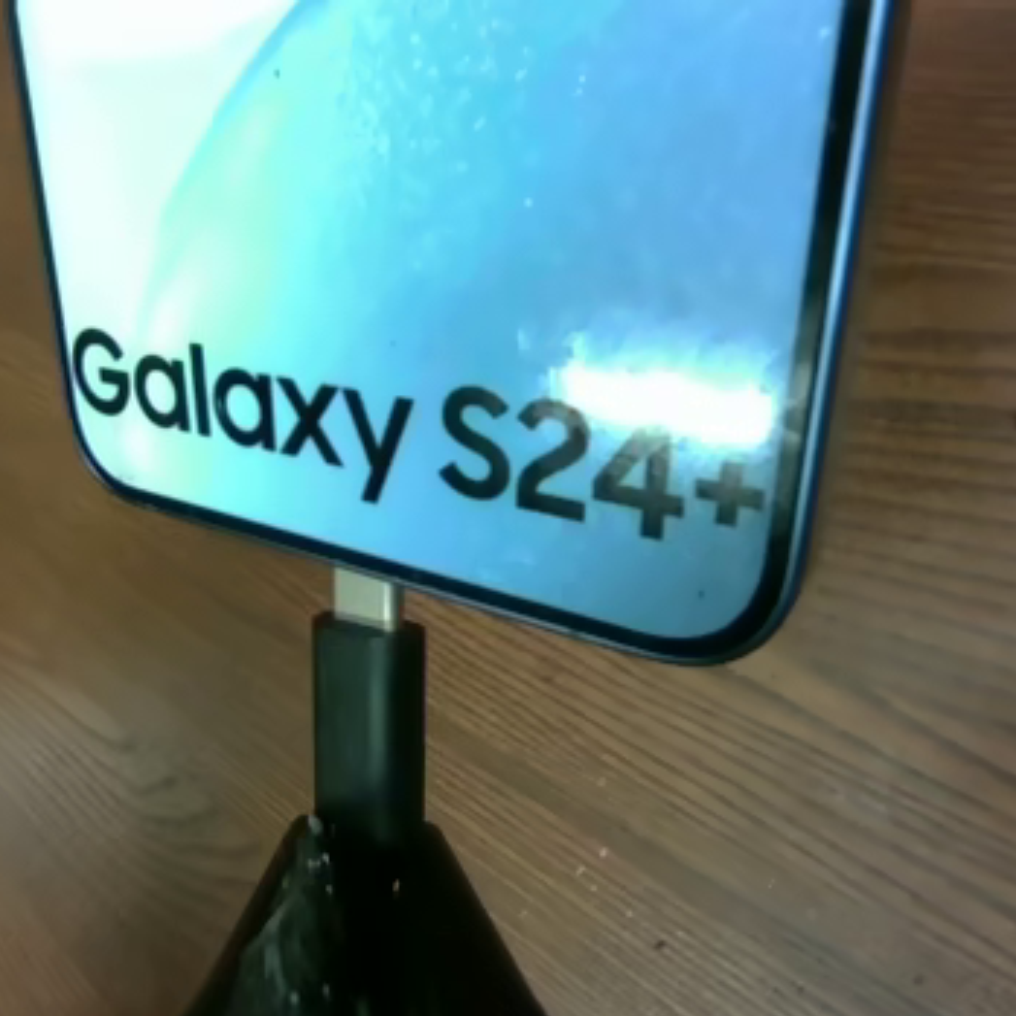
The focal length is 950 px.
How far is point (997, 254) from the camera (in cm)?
25.7
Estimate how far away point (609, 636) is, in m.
0.071
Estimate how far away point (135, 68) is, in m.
0.079
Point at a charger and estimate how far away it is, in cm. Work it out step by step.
Location: (368, 700)
Edge pixels: (368, 580), (368, 842)
Apparent size = 842 - 580 = 262 px
True size ~ 2.4 cm
Depth = focal length * true size / apparent size = 950 * 2.4 / 262 = 8.7 cm
